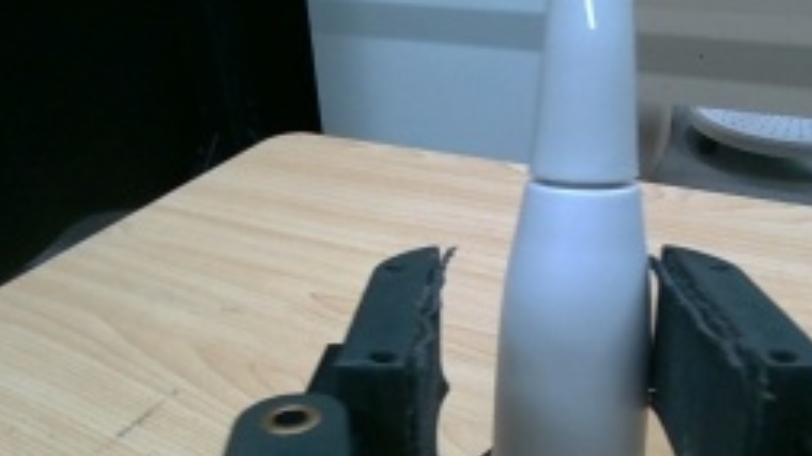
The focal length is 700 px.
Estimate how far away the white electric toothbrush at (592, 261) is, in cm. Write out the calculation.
Physical span ~ 1.8 cm
Endpoints: (511, 257), (646, 264)
Span in pixels = sqrt((646 - 511)**2 + (264 - 257)**2) = 135 px
Depth = focal length * physical span / span in pixels = 700 * 1.8 / 135 = 9.3 cm
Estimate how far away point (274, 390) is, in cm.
28.2
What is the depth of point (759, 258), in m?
0.359
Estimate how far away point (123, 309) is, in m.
0.334
